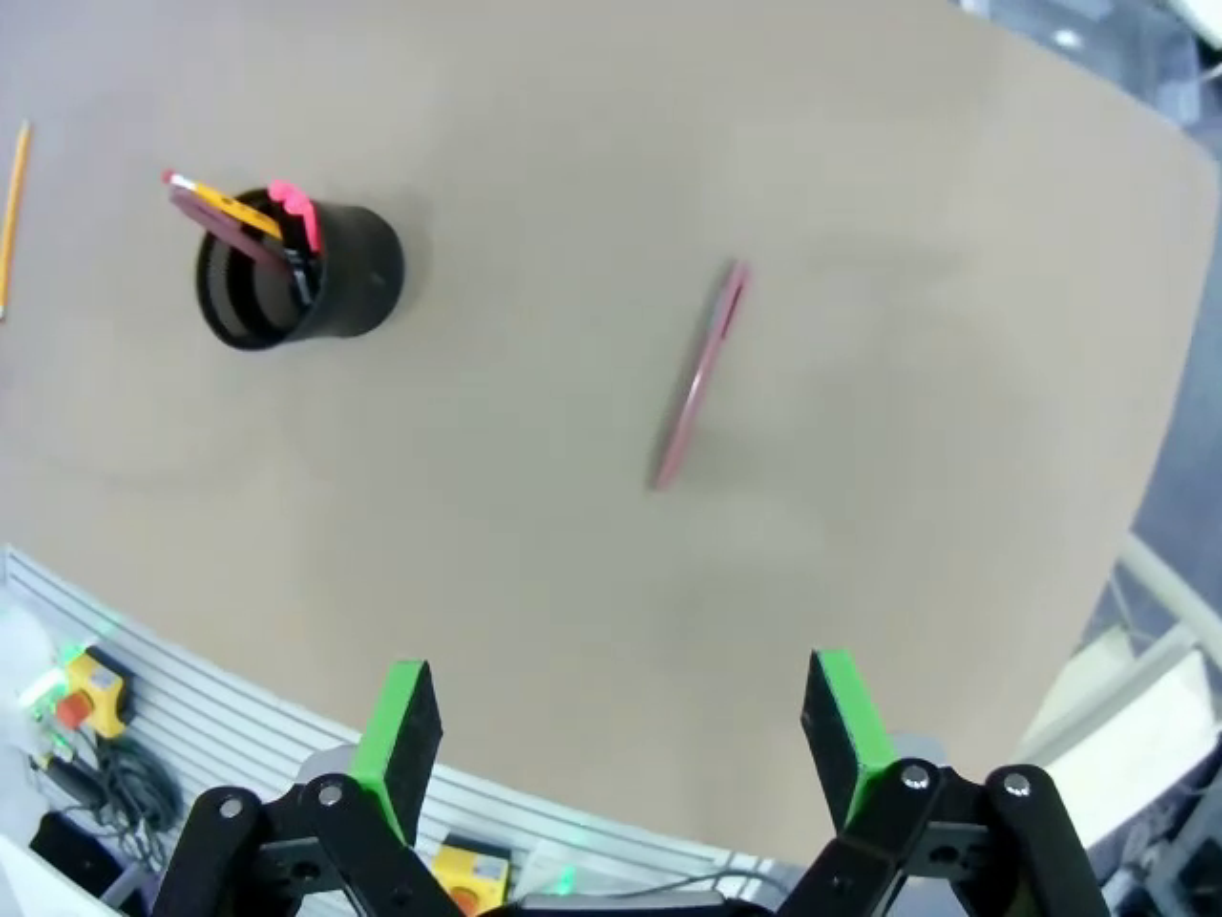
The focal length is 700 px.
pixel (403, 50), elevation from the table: 0.000 m
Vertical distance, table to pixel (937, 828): 0.323 m
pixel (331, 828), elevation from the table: 0.328 m
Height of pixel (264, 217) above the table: 0.084 m
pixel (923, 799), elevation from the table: 0.320 m
